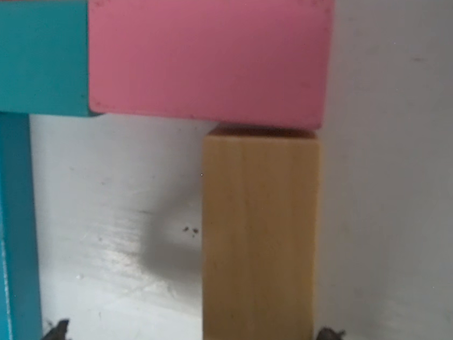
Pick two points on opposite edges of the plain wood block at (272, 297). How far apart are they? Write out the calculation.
True size ≈ 2.8 cm
Edges: (203, 296), (314, 298)
Apparent size = √((314 - 203)² + (298 - 296)²) = 111 px
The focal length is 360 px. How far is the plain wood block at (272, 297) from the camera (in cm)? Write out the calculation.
Distance from the camera = focal length × true size / apparent size = 360 × 2.8 / 111 = 9.1 cm
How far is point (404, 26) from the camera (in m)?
0.09
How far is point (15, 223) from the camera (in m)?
0.12
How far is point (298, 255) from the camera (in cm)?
8.8
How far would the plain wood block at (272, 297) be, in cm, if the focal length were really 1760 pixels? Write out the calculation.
Distance from the camera = focal length × true size / apparent size = 1760 × 2.8 / 111 = 44.4 cm
